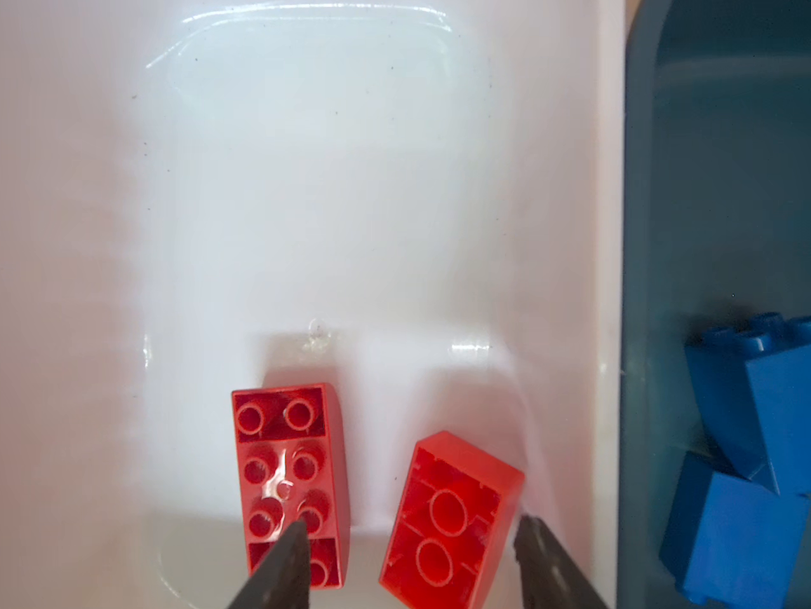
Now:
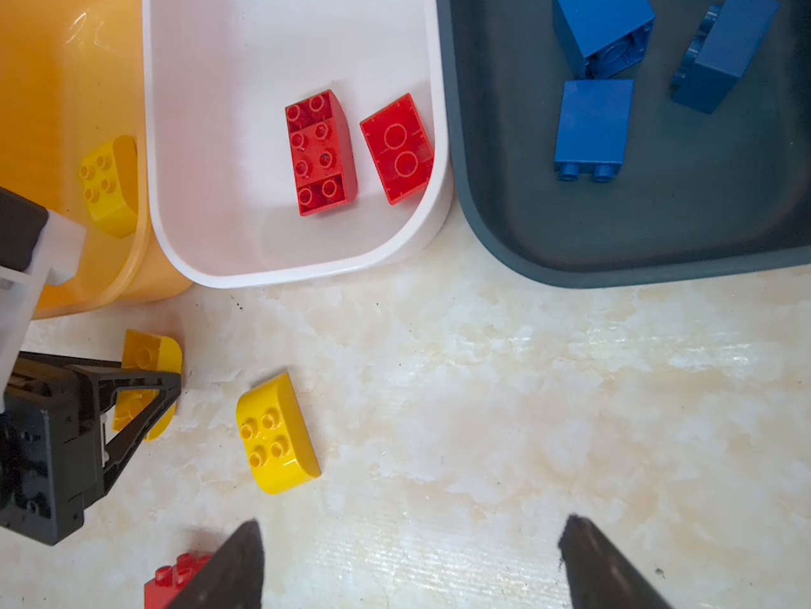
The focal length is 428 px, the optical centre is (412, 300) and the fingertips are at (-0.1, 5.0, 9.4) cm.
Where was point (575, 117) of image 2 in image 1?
[724, 539]
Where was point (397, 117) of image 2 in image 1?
[453, 481]
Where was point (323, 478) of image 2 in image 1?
out of view
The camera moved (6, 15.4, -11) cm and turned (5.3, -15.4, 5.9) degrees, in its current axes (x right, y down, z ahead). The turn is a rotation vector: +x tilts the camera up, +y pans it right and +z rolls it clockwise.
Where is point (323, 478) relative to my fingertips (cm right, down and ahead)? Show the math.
In image 1: out of view, so can't triangulate
Estimated depth ≈ 26.1 cm
Right of the camera ≈ -5.4 cm
Down from the camera ≈ 10.2 cm
From the fingertips = (right, down, depth) - fingertips = (-5.4, 10.2, 26.1) - (-0.1, 5.0, 9.4) = (-5.3, 5.2, 16.7) cm
Between the fingers? no
